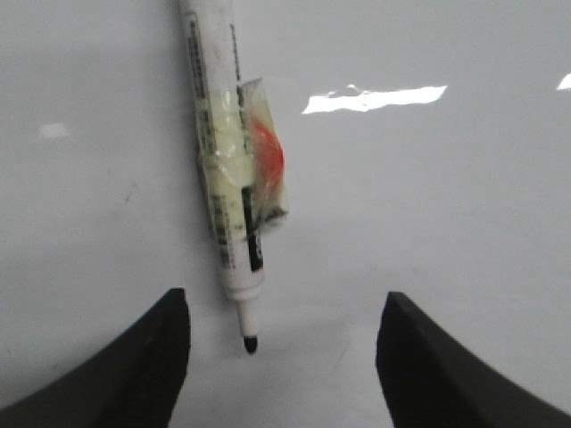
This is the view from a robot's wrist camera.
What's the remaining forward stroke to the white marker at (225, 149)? 0.034 meters
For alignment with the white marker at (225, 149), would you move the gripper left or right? left
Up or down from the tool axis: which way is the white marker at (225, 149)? up
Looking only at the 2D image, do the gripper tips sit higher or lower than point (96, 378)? higher
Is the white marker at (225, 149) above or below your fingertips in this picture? above
